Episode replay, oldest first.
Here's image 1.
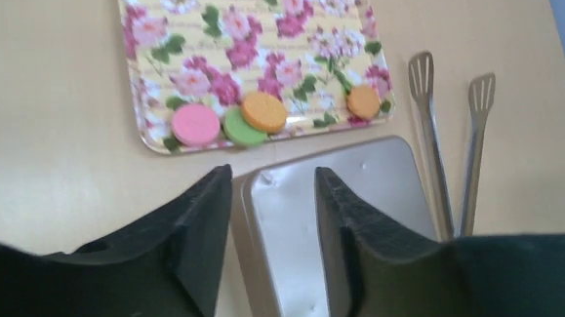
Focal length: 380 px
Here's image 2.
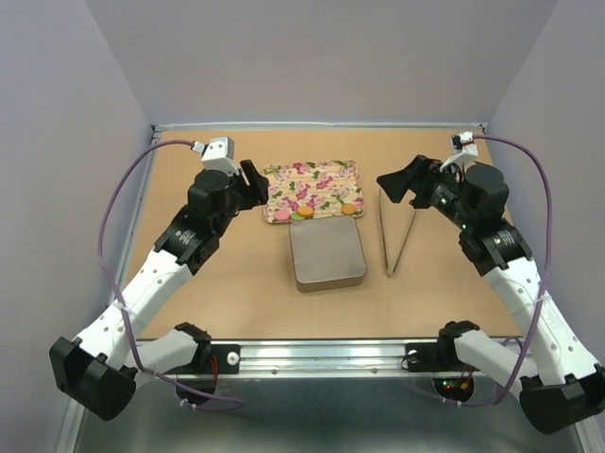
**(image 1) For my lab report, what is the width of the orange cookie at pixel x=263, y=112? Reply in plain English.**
My estimate is 4.7 cm.

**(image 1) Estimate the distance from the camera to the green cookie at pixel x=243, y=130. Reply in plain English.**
Roughly 36.4 cm.

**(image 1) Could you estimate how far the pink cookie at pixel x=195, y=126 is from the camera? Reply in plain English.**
About 35.1 cm from the camera.

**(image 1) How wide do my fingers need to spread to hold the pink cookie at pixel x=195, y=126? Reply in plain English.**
About 4.4 cm across.

